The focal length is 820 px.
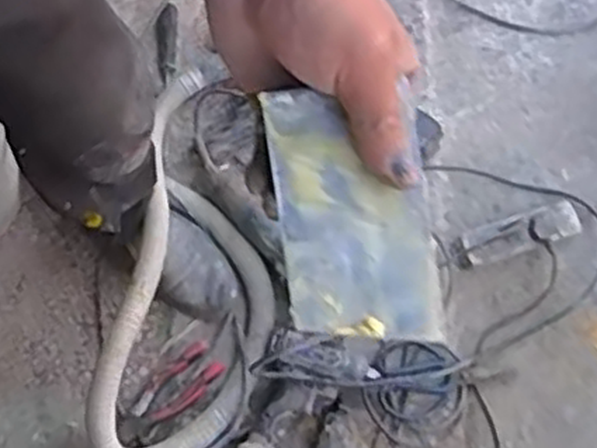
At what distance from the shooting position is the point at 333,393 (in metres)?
1.056

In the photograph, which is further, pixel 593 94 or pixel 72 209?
pixel 593 94

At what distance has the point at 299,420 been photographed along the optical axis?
3.500ft

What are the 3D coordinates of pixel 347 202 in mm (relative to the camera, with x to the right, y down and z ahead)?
(24, -11, 401)

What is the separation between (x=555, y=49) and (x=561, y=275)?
36.7 centimetres

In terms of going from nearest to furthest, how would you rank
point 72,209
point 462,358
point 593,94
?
point 72,209 → point 462,358 → point 593,94

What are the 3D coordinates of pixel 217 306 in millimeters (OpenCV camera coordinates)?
(-110, 109, 1091)

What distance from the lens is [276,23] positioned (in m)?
0.375

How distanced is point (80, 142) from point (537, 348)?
27.79 inches

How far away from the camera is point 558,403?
111.9 cm

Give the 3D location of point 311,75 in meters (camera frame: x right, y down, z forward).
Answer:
(0.006, -0.070, 0.381)

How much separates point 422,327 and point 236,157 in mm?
799

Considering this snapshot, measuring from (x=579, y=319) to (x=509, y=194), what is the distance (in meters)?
0.198

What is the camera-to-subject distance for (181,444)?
100.4 centimetres

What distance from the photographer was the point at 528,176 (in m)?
1.211

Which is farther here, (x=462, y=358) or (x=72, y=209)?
(x=462, y=358)

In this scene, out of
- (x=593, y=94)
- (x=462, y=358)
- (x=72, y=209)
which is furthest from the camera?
(x=593, y=94)

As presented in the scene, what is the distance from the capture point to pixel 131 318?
3.061 ft

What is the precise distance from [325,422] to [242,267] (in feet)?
0.754

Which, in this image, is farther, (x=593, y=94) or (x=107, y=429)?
(x=593, y=94)

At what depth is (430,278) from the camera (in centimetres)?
40.7

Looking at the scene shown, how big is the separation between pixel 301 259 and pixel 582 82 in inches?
39.72

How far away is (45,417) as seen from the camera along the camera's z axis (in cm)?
107.1
